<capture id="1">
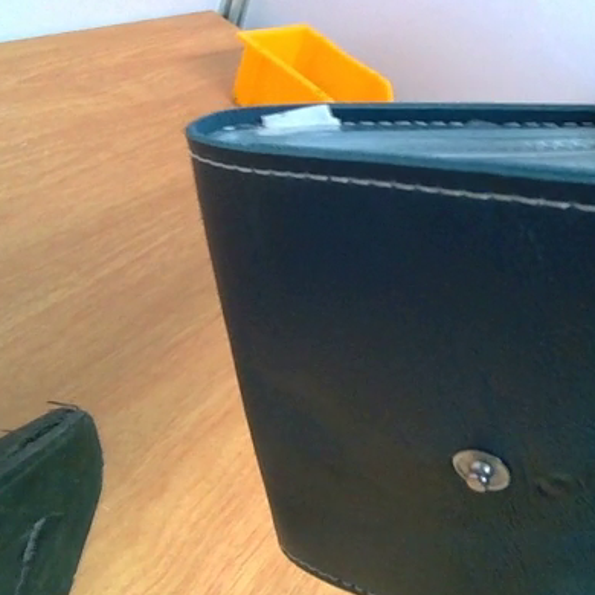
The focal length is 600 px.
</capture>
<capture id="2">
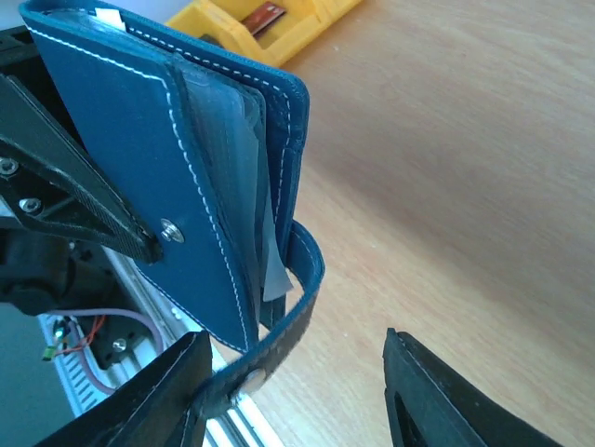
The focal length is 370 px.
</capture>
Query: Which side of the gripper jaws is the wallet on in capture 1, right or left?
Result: right
